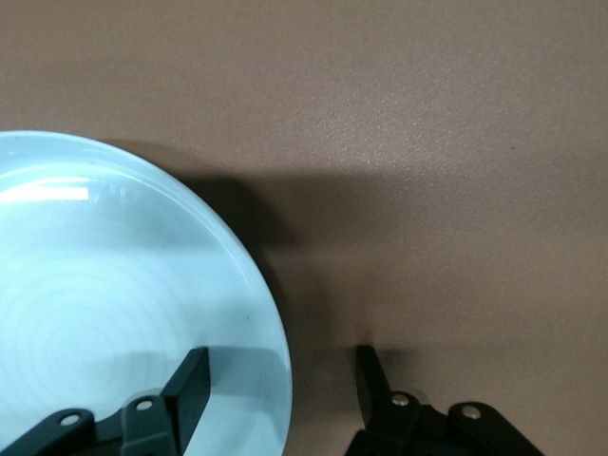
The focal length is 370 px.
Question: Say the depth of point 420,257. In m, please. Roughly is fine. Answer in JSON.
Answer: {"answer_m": 0.14}

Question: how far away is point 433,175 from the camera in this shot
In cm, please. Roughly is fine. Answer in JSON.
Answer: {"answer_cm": 14}

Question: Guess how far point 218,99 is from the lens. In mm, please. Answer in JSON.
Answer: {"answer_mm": 138}

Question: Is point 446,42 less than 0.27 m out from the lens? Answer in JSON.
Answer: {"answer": true}

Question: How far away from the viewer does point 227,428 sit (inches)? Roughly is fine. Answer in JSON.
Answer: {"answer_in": 6}

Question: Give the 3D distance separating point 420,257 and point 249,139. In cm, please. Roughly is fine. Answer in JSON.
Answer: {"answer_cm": 8}

